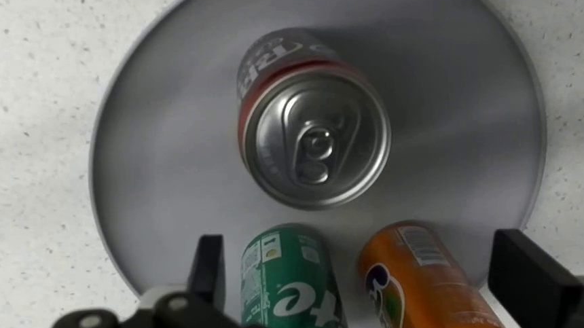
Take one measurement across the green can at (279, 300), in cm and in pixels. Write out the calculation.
Physical size ≈ 5.3 cm
Edge pixels: (242, 310), (336, 286)
Apparent size = √((336 - 242)² + (310 - 286)²) = 97 px
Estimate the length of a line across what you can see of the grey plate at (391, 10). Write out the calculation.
Physical size ≈ 26.1 cm
Edge pixels: (113, 80), (534, 198)
Apparent size = √((534 - 113)² + (198 - 80)²) = 437 px
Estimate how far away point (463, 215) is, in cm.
31.9
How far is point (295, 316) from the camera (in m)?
0.24
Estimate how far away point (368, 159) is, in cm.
18.5
